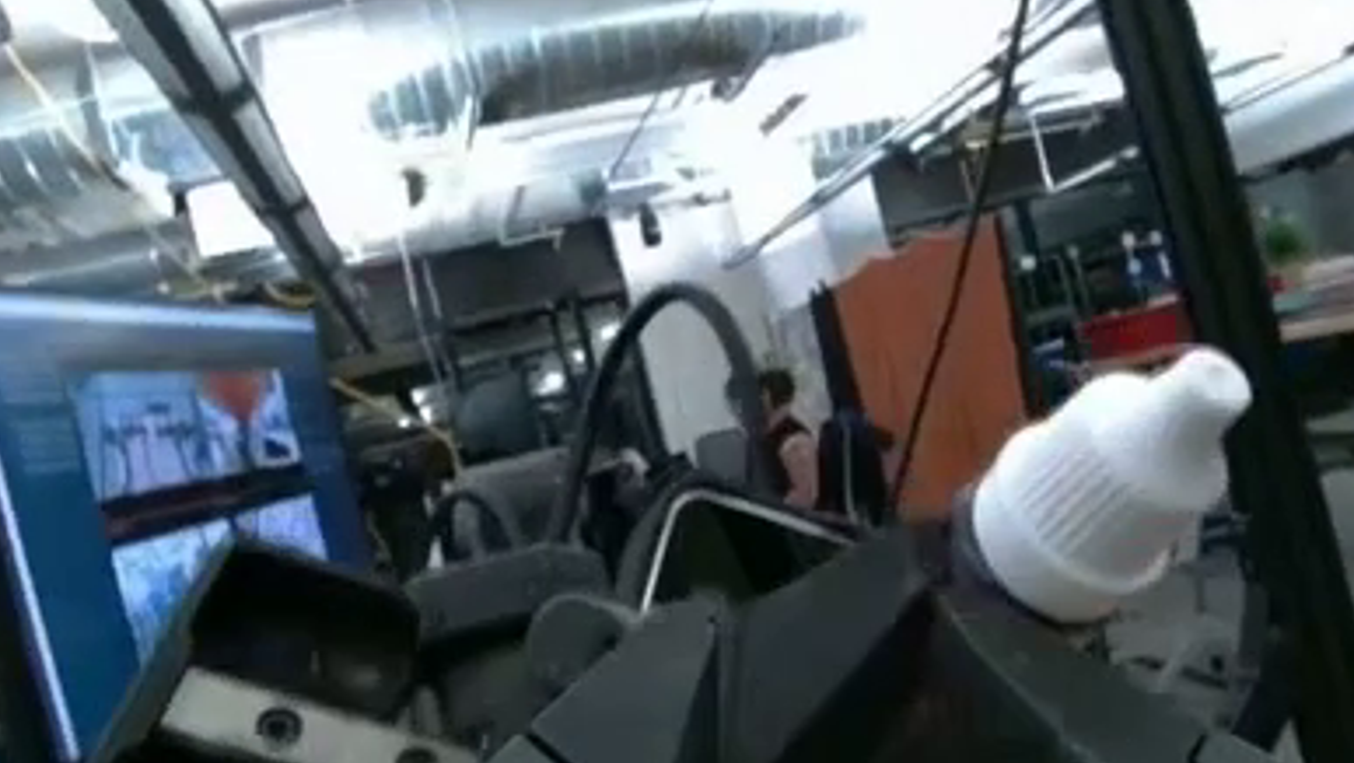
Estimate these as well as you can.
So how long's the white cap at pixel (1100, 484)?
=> ~1.0 inches
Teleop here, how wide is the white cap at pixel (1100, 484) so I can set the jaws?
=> ~0.6 inches
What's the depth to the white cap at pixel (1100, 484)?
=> ~3.8 inches
